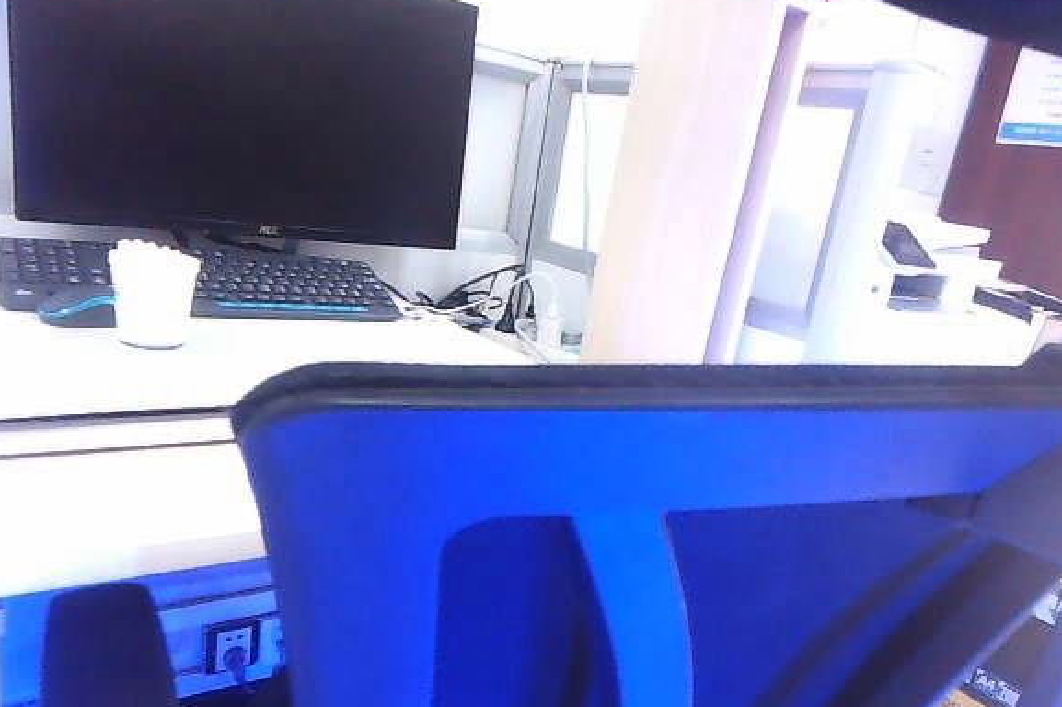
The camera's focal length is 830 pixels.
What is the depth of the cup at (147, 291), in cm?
81.4
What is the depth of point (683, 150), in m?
1.002
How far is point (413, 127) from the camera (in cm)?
119.9
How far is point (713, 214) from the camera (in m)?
0.984
